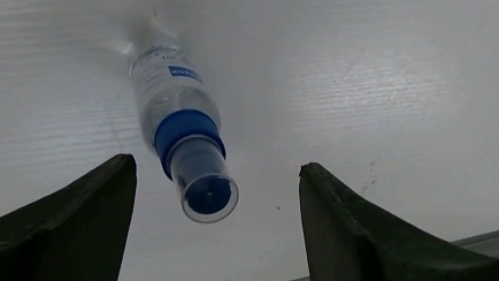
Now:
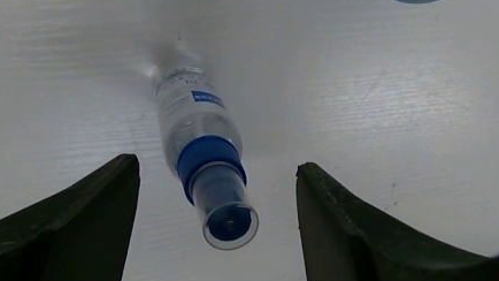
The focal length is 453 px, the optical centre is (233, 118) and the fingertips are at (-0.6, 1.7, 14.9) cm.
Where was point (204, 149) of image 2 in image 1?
[181, 122]
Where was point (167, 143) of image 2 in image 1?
[143, 120]
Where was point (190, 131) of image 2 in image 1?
[166, 107]
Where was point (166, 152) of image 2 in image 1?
[142, 130]
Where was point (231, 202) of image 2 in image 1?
[210, 173]
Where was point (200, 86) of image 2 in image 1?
[177, 62]
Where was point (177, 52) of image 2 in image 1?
[153, 29]
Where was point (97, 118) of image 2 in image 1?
[70, 97]
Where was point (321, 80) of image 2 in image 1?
[301, 58]
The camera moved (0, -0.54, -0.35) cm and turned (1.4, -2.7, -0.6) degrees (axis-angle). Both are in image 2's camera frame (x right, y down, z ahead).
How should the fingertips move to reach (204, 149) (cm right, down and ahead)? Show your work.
In image 1: (181, 122)
Lens distortion: small
Without the rotation = (181, 122) rotated by (-1.4, 2.7, 0.6) degrees = (202, 133)
Parallax in y = 133 - 149 = -16 px
Pixels from centre = 133 - 118 = 15 px
Depth = (focal length * move down - pixels from centre * move ahead) / parallax = (453 * (-0.54) - 15 * (-0.35)) / (-16) = (-244.62 - (-5.25)) / (-16) = -239.37 / (-16) = 15.0 cm
Right of the camera = (x - centre x) * depth / focal length = (204 - 233) * 15.0 / 453 = -1.0 cm
Down from the camera = (y - centre y) * depth / focal length = (149 - 118) * 15.0 / 453 = 1.0 cm
Offset = (right, down, depth) - fingertips = (-1.0, 1.0, 15.0) - (-0.6, 1.7, 14.9) = (-0.4, -0.7, 0.1) cm
Is that point where the fingertips would close? maybe
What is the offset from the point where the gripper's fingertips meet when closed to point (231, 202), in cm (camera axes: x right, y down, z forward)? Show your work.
In image 1: (210, 173)
Lens distortion: small
Without the rotation = (210, 173) rotated by (-1.4, 2.7, 0.6) degrees = (231, 184)
Parallax in y = 184 - 202 = -18 px
Pixels from centre = 184 - 118 = 66 px
Depth = (focal length * move down - pixels from centre * move ahead) / parallax = (453 * (-0.54) - 66 * (-0.35)) / (-18) = (-244.62 - (-23.1)) / (-18) = -221.52 / (-18) = 12.3 cm
Right of the camera = (x - centre x) * depth / focal length = (231 - 233) * 12.3 / 453 = -0.1 cm
Down from the camera = (y - centre y) * depth / focal length = (202 - 118) * 12.3 / 453 = 2.3 cm
Offset = (right, down, depth) - fingertips = (-0.1, 2.3, 12.3) - (-0.6, 1.7, 14.9) = (0.5, 0.6, -2.6) cm
Is that point where the fingertips would close? maybe
